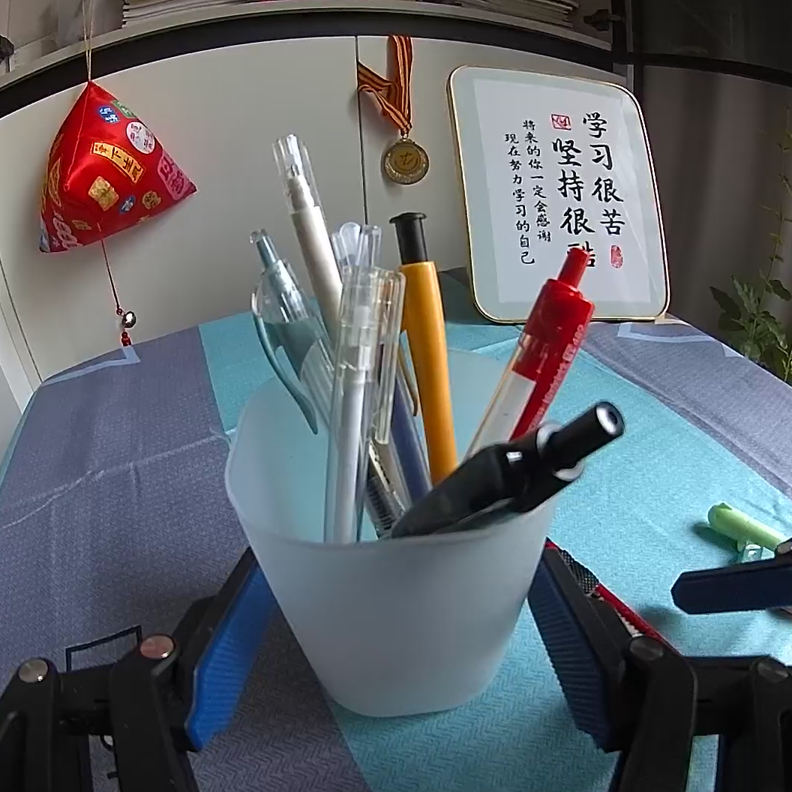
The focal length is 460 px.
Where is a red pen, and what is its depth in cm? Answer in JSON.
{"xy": [557, 322], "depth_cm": 8.9}
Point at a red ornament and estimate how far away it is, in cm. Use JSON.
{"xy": [112, 176], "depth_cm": 32.2}
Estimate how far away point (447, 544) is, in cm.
7.2
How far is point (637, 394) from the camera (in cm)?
27.5
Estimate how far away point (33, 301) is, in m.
0.437
